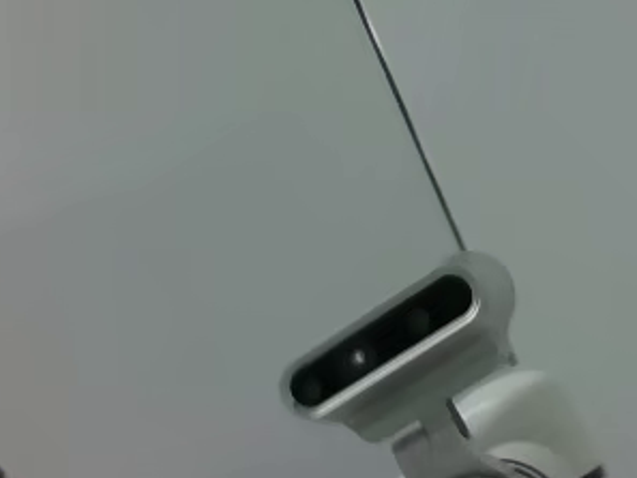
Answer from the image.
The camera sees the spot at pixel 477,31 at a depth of 87.6 cm.
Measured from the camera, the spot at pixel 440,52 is 87.5 cm away.
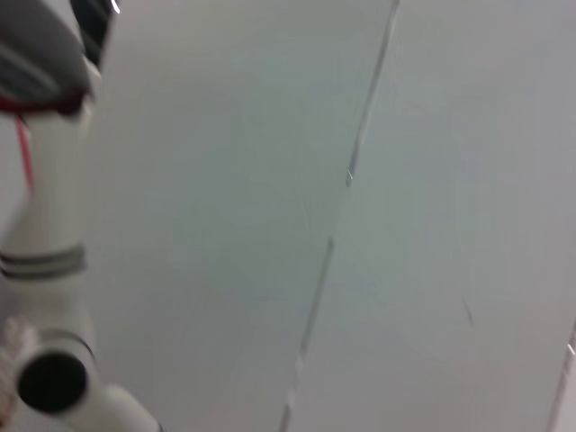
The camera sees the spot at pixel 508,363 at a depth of 83.9 cm.
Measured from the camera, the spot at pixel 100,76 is 77.5 cm away.
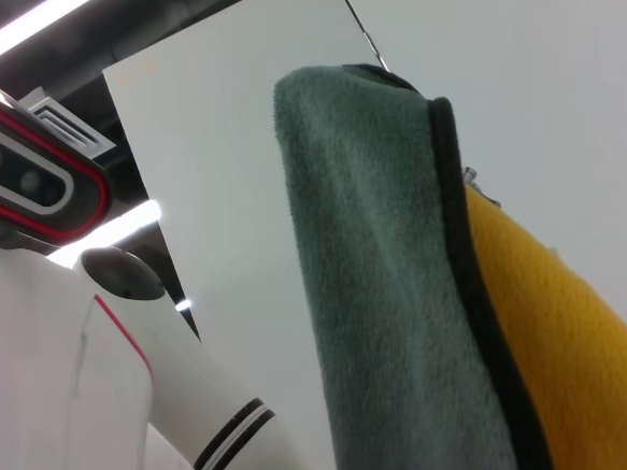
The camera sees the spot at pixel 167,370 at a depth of 45.9 cm.
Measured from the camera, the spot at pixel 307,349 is 81.0 cm away.
